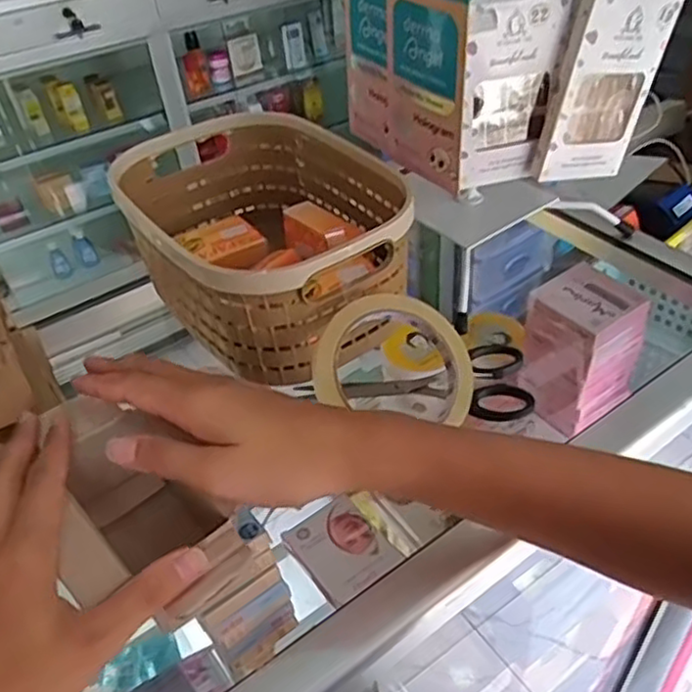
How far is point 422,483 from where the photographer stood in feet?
1.005

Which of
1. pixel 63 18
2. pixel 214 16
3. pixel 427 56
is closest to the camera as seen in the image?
pixel 427 56

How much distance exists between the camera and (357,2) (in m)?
0.483

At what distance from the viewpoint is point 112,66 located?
2.001m

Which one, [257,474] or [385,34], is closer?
[257,474]

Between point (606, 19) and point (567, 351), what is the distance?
0.913ft

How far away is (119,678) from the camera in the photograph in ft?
2.446

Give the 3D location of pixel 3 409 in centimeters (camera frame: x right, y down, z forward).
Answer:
(-19.3, 3.6, 40.0)

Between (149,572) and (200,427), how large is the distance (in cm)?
6.5

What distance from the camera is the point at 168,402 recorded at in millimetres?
322

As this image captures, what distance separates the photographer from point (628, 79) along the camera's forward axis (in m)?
0.440

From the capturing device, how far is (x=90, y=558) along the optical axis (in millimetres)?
313

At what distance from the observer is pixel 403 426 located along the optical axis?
1.048 ft

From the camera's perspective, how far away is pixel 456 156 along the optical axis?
17.77 inches

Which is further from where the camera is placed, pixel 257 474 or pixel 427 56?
pixel 427 56

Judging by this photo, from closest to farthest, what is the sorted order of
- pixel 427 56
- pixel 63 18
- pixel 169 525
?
pixel 169 525 < pixel 427 56 < pixel 63 18

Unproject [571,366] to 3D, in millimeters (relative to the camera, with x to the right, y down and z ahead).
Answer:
(200, 18, 599)

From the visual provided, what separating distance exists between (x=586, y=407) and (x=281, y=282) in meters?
0.350

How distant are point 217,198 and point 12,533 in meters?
0.349

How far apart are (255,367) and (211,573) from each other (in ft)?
0.563

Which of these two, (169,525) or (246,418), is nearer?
(246,418)

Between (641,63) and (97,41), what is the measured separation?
149.8 cm

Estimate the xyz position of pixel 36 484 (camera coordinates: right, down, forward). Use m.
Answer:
(-0.144, 0.065, 0.328)
